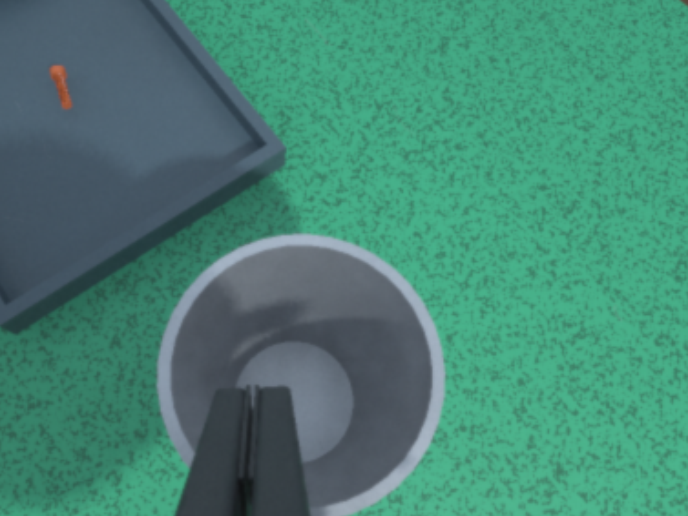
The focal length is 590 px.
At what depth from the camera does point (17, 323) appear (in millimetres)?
202

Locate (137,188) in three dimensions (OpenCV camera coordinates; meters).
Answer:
(-0.083, -0.028, 0.230)

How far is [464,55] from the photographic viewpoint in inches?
10.80

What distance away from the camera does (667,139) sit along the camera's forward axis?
0.271 m

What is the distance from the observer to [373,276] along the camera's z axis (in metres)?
0.156

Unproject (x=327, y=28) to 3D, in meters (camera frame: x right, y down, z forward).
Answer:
(-0.008, -0.105, 0.271)

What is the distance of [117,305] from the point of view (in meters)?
0.217

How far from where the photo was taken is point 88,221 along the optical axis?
8.79 inches

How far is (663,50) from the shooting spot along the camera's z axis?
28.8 cm

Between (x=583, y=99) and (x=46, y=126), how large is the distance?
23.3 centimetres

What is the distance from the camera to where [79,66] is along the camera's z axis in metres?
0.246
